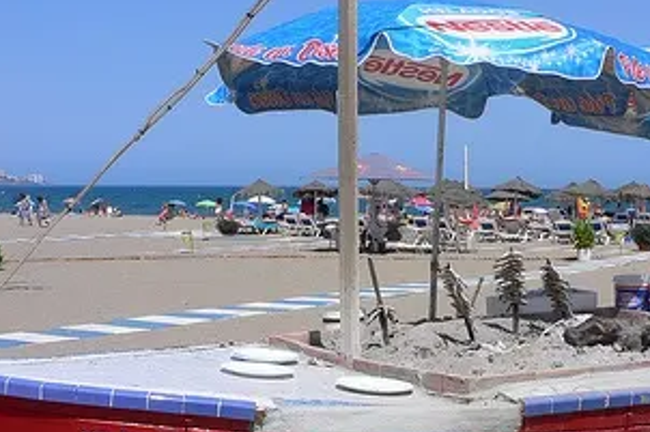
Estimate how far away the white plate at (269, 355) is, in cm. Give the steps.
Edge pixels: (232, 353), (299, 358)
True span ≈ 29.0 cm
Span in the image = √((299 − 232)² + (358 − 353)²) = 67 px
Focal length ≈ 1100 px
Distance = focal length × true span / span in the image = 1100 × 29.0 / 67 = 476.1 cm
